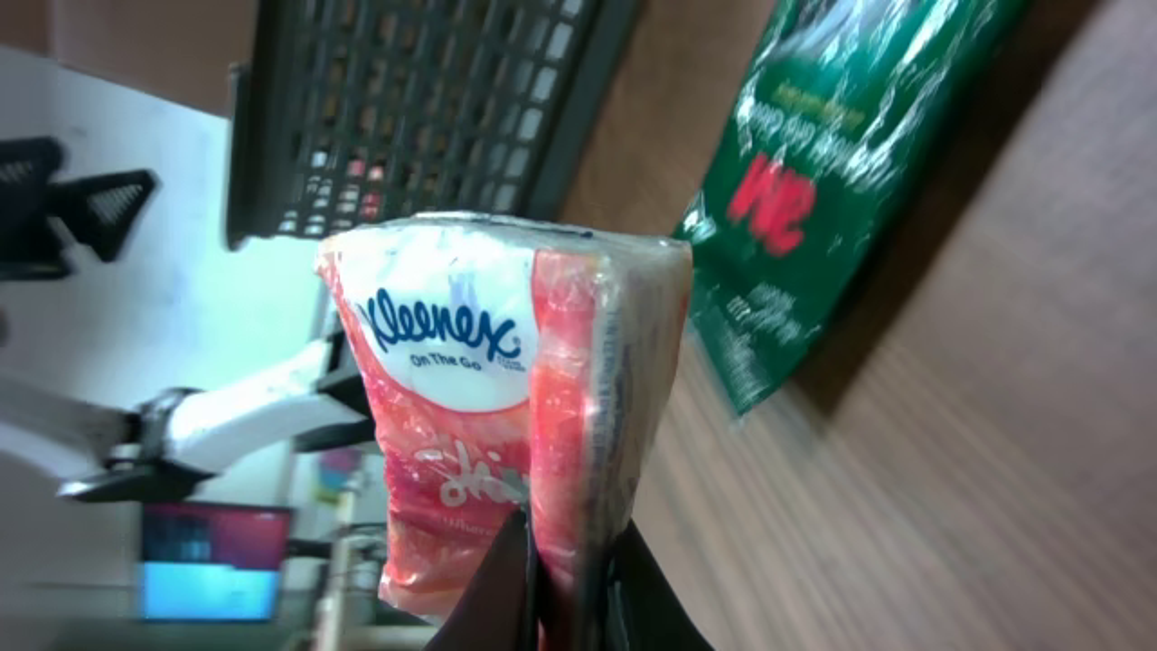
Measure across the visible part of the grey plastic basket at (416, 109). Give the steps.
Physical size ≈ 30.0 cm
Edge pixels: (234, 122), (590, 122)
Size in pixels = 590 - 234 = 356 px
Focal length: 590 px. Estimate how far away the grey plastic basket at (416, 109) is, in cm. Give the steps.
Distance = focal length * physical size / size in pixels = 590 * 30.0 / 356 = 49.7 cm
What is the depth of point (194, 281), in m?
2.767
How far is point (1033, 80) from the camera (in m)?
0.178
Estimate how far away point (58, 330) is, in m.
2.715
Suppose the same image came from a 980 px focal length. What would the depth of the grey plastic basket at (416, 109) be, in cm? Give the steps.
Distance = focal length * physical size / size in pixels = 980 * 30.0 / 356 = 82.6 cm
